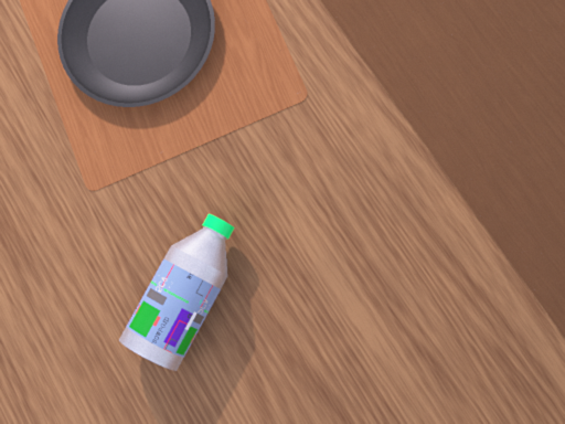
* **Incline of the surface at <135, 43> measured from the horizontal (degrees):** 0
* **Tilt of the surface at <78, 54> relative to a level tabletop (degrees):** 23
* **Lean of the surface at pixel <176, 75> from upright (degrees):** 68
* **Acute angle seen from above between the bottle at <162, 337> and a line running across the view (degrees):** 62
